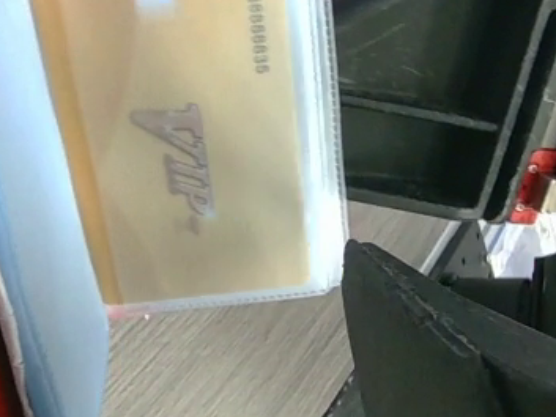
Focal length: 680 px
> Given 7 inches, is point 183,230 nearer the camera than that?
yes
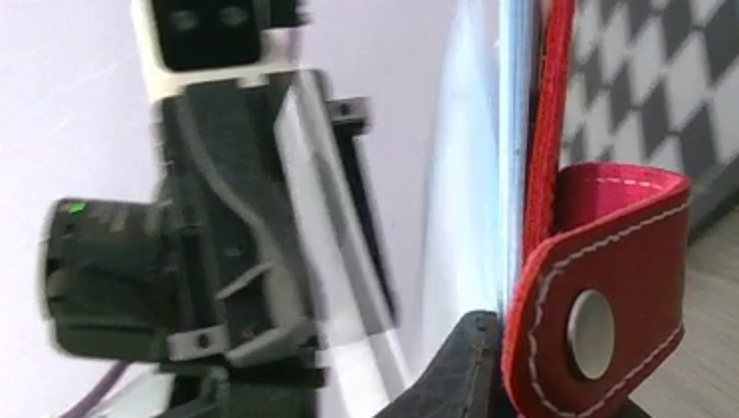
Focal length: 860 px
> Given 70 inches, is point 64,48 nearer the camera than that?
yes
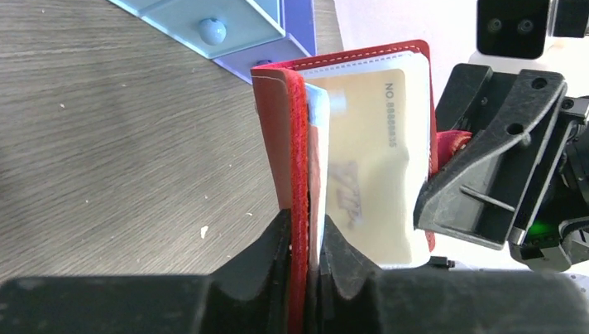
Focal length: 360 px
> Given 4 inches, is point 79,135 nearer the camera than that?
no
